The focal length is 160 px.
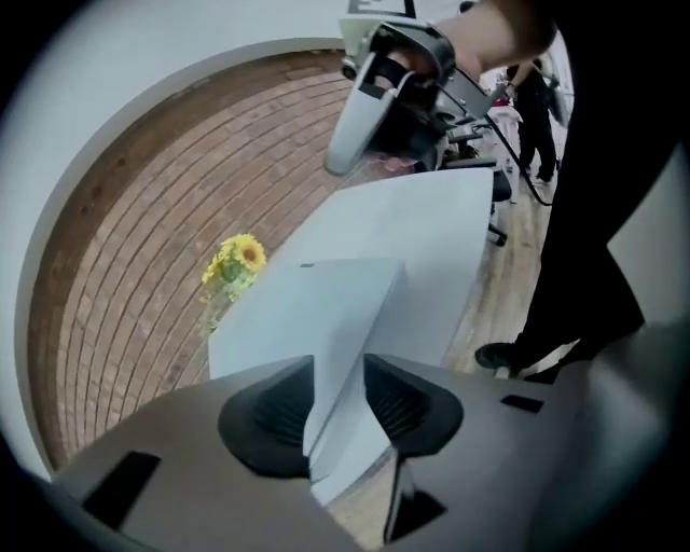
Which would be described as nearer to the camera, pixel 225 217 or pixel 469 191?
pixel 469 191

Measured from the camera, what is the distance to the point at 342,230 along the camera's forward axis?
1.397 ft

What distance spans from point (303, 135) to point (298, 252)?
519 millimetres

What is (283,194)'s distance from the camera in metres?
0.56

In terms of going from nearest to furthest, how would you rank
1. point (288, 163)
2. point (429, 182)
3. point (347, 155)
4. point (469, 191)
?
point (347, 155) < point (469, 191) < point (429, 182) < point (288, 163)

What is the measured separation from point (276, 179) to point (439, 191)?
542mm

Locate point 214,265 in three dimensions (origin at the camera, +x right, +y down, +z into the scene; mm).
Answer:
(-360, -29, 386)

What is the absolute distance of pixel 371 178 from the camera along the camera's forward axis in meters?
0.83

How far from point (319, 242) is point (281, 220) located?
0.25 meters

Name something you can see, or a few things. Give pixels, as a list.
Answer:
- folder (346, 298)

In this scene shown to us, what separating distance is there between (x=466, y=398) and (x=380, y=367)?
0.05 meters

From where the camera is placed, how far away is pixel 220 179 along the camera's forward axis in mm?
411

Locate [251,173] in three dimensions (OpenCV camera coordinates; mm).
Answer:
(-318, -361, 469)

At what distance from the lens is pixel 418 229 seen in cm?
28.1

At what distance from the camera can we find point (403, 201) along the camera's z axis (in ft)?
1.20

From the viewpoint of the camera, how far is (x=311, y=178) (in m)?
0.62

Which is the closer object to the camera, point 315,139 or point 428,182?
point 428,182

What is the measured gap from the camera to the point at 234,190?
45.0 centimetres
